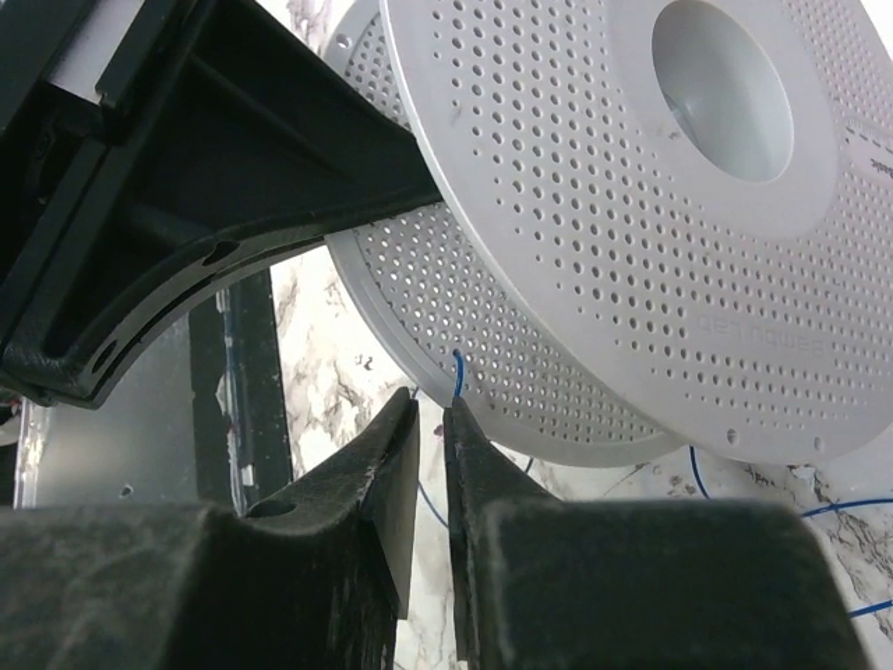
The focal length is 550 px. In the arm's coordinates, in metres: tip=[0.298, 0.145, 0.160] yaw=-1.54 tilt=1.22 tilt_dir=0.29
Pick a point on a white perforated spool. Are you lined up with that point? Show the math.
White perforated spool: pixel (429, 299)
Where the gripper would land if lowered vertically: (619, 444)
Offset right in the image ≈ -0.003 m
Offset up in the image ≈ 0.034 m
Image right, in the arm's axes = (cos(yaw), sin(yaw)) = (cos(-1.54), sin(-1.54)) = (0.031, -1.000)
Image up, in the arm's axes = (-sin(yaw), cos(yaw)) = (1.000, 0.031)
Move = offset right · image right + offset up · image up = -0.003 · (0.031, -1.000) + 0.034 · (1.000, 0.031) = (0.034, 0.004) m
Goal = tip + move = (0.298, 0.145) + (0.034, 0.004) = (0.332, 0.149) m
Distance to move = √(0.034² + 0.004²) = 0.034 m
Lined up (within 0.02 m)? 0.034 ≥ 0.02, so no
